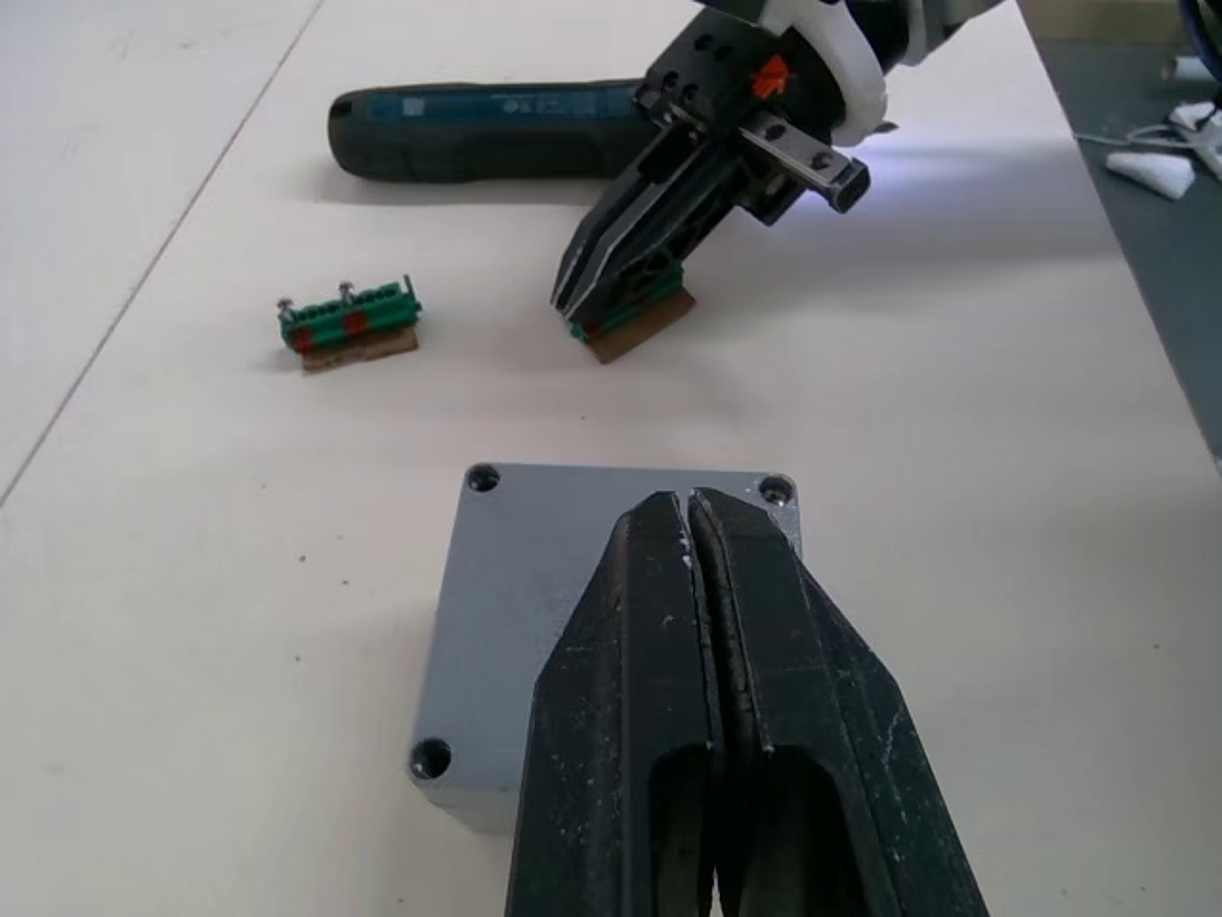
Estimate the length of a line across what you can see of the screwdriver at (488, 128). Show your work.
True span ≈ 3.7 cm
Opposite edges: (488, 84), (490, 177)
Span in pixels = √((490 - 488)² + (177 - 84)²) = 93 px
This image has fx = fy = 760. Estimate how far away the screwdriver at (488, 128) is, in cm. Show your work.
Depth = focal length · true span / span in pixels = 760 · 3.7 / 93 = 30.2 cm
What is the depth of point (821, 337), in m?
0.263
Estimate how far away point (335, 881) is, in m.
0.172
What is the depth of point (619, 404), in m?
0.251
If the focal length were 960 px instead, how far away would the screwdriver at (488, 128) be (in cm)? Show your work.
Depth = focal length · true span / span in pixels = 960 · 3.7 / 93 = 38.2 cm
